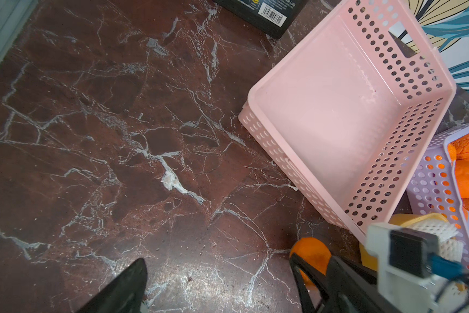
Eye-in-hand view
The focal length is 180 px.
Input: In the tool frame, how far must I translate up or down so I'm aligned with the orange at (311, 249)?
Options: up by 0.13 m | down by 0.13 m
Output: down by 0.13 m
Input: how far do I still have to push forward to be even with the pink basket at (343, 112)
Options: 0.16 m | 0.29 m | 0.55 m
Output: 0.29 m
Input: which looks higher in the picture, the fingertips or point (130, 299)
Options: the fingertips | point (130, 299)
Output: the fingertips
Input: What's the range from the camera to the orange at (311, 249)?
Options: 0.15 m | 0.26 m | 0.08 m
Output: 0.26 m
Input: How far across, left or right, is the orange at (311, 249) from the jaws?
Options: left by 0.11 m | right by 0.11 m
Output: right by 0.11 m
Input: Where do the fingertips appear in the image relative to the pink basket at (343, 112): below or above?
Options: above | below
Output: below
